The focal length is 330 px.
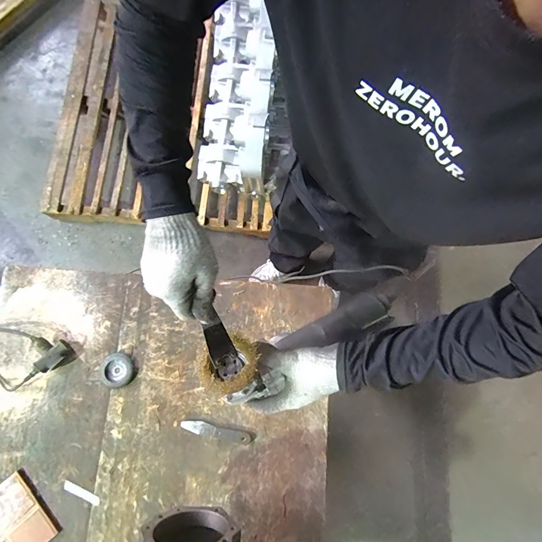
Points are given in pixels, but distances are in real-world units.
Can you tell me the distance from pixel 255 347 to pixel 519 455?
1.498 meters

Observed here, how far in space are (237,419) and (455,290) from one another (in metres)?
1.080

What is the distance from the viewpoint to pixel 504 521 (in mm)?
1250

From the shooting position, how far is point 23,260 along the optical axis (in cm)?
150.4

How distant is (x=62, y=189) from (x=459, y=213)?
1.577 metres

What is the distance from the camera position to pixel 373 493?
125.4cm

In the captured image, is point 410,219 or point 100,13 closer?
point 410,219

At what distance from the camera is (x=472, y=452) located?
1.325 meters

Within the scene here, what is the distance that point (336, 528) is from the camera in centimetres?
120.6

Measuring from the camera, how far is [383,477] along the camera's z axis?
1275 mm

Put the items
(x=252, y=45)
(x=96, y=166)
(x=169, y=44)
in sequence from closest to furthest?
1. (x=169, y=44)
2. (x=252, y=45)
3. (x=96, y=166)

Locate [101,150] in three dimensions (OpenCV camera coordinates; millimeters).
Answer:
(-750, -529, 1457)

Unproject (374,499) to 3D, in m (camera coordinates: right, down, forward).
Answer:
(0.392, 0.864, 1.248)

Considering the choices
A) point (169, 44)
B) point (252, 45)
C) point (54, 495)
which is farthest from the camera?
point (252, 45)

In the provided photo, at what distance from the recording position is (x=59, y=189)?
55.94 inches

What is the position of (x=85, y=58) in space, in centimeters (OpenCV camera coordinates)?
(-83.2, -95.3, 147.9)

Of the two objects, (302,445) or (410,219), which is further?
(302,445)

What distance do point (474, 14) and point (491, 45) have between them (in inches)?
0.67

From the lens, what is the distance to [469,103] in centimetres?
20.5

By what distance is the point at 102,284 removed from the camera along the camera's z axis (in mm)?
937

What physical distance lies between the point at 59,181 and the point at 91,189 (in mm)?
157

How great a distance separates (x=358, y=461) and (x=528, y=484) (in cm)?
66.6

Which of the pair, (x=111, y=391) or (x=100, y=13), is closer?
(x=111, y=391)
